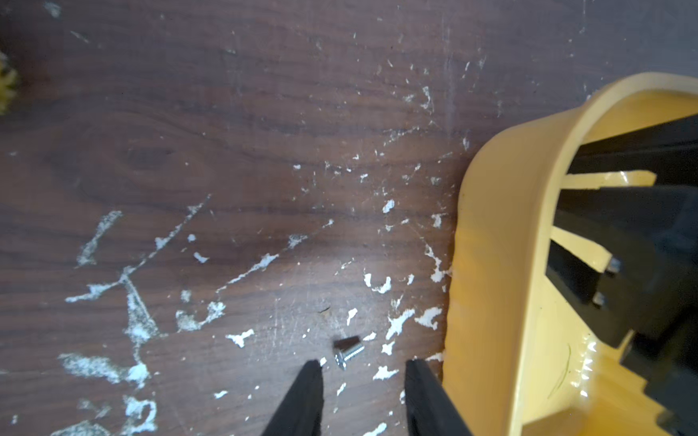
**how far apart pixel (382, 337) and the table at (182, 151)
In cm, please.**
Around 13.3 centimeters, point to point.

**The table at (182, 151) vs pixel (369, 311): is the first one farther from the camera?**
no

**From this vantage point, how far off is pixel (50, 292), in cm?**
About 11.2 centimeters from the camera.

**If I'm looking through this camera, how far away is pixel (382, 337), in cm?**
15.5 centimeters, roughly.

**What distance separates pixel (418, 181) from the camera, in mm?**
Depth: 146 millimeters.

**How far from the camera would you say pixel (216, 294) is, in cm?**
Depth: 12.8 centimeters.

